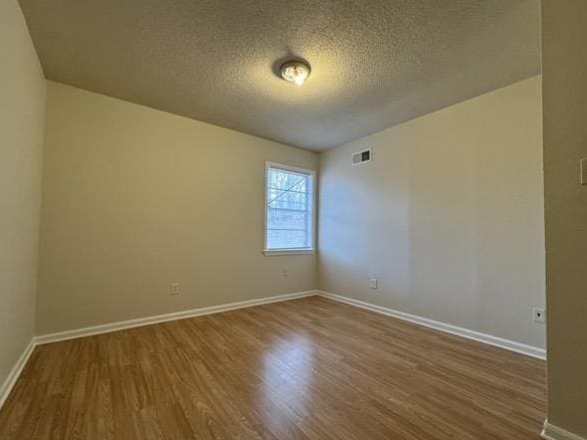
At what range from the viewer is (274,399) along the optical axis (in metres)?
1.57

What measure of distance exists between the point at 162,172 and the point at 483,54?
324 cm

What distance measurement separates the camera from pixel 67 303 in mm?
2540

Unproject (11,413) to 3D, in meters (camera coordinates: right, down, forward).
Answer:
(-1.53, 1.06, 1.47)

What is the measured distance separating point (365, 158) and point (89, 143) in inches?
125

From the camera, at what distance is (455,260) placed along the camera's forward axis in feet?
8.74

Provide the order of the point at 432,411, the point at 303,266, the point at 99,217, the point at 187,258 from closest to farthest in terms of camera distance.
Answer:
the point at 432,411 → the point at 99,217 → the point at 187,258 → the point at 303,266

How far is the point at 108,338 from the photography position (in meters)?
2.54

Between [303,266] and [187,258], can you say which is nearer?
[187,258]

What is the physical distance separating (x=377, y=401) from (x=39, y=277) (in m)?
2.98

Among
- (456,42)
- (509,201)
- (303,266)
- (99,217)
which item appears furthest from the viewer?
(303,266)

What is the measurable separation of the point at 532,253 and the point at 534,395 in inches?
44.6

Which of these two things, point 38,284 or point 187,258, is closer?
point 38,284

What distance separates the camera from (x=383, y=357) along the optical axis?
2110 millimetres

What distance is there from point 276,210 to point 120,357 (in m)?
2.53

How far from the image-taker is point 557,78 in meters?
1.27

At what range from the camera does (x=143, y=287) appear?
293cm

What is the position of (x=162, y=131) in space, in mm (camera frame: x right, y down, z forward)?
(-1503, -1021, 3102)

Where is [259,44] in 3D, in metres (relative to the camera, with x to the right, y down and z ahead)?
(-0.24, -1.28, 1.95)

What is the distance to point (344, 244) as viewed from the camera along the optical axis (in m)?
3.92

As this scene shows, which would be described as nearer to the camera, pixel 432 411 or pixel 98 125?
pixel 432 411

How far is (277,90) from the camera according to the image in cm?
260

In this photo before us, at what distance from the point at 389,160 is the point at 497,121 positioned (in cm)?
117
